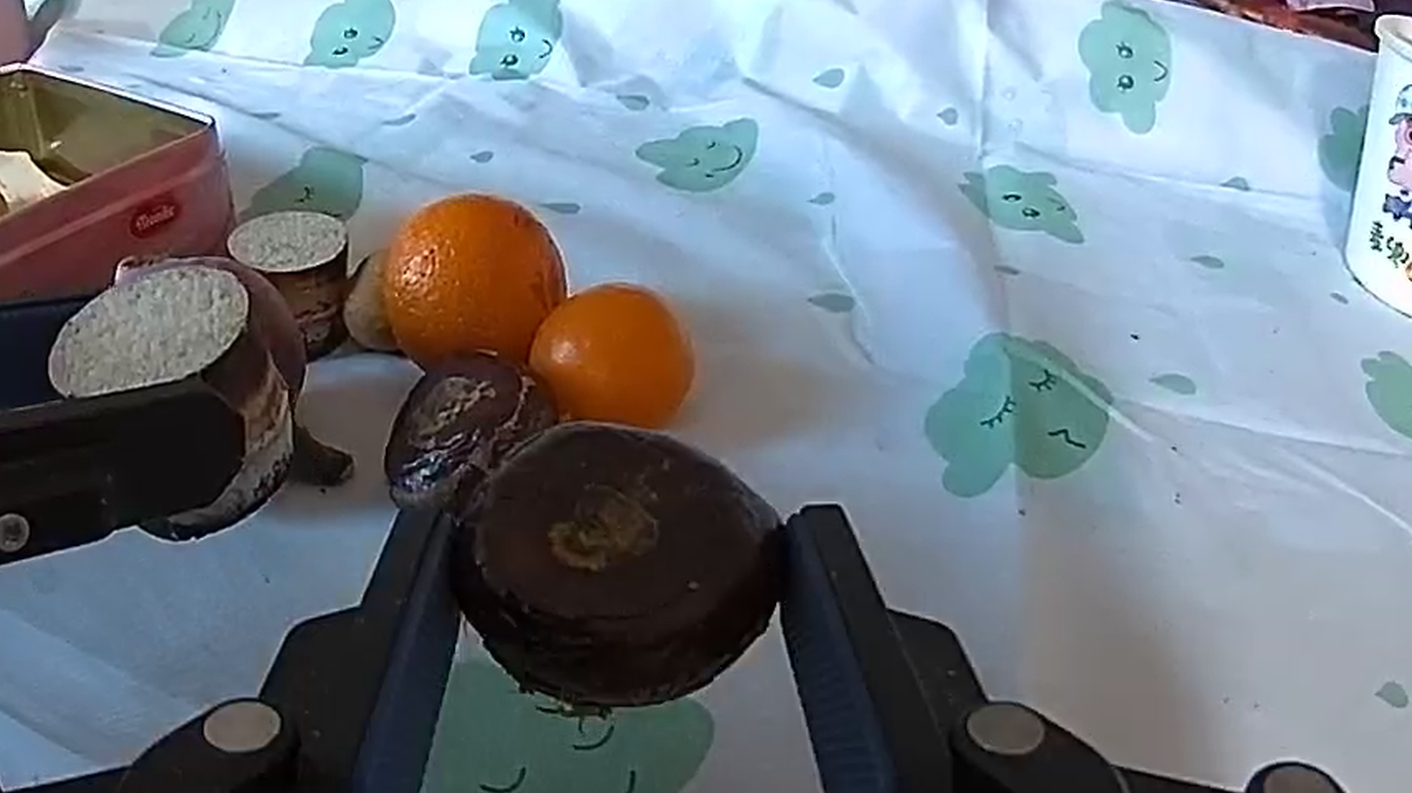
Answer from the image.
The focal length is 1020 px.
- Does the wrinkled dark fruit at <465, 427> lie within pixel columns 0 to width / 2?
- Yes.
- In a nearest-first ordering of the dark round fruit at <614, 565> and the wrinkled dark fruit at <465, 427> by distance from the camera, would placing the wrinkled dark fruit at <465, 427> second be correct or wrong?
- Correct.
